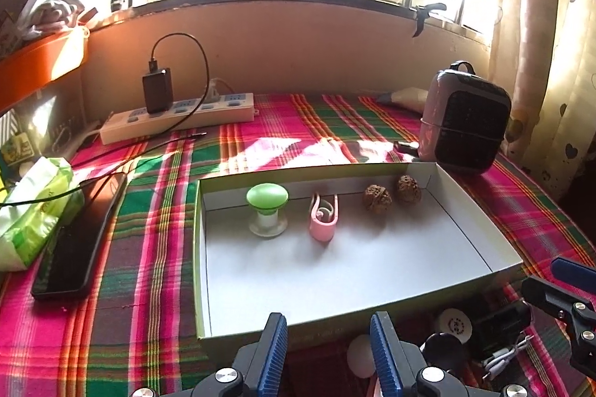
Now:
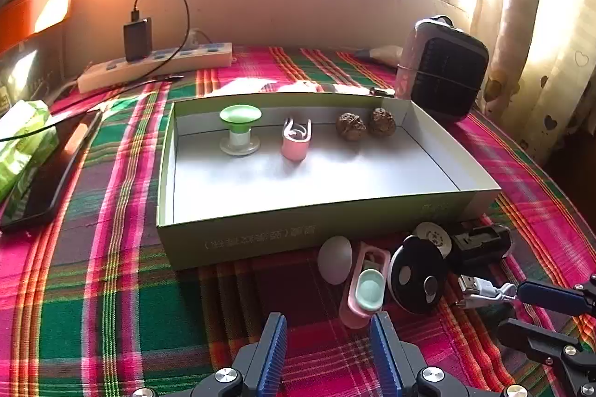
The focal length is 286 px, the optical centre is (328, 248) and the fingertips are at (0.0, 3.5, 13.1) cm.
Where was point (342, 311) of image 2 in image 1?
out of view
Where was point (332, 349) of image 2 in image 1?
out of view
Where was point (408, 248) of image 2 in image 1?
[430, 346]
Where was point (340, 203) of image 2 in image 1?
[366, 309]
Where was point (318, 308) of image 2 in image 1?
out of view
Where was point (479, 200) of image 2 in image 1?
[502, 277]
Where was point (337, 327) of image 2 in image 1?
out of view
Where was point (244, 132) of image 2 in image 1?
[271, 214]
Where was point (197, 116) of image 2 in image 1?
[223, 193]
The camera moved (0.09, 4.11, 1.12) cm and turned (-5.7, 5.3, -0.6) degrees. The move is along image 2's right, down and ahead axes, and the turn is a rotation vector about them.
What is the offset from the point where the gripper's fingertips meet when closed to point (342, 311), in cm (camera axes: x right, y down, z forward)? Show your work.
Match in image 1: out of view, so can't triangulate
Estimated depth ≈ 14.4 cm
Right of the camera = (x - centre x) · depth / focal length = (342 - 328) · 14.4 / 286 = 0.7 cm
Down from the camera = (y - centre y) · depth / focal length = (311 - 248) · 14.4 / 286 = 3.2 cm
Offset = (right, down, depth) - fingertips = (0.7, 3.2, 14.4) - (0.0, 3.5, 13.1) = (0.7, -0.3, 1.3) cm
Is that point where the fingertips would close? maybe
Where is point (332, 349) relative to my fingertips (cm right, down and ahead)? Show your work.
Match in image 1: out of view, so can't triangulate
Estimated depth ≈ 13.6 cm
Right of the camera ≈ 0.2 cm
Down from the camera ≈ 5.0 cm
Offset = (right, down, depth) - fingertips = (0.2, 5.0, 13.6) - (0.0, 3.5, 13.1) = (0.2, 1.5, 0.5) cm
Is that point where the fingertips would close? maybe
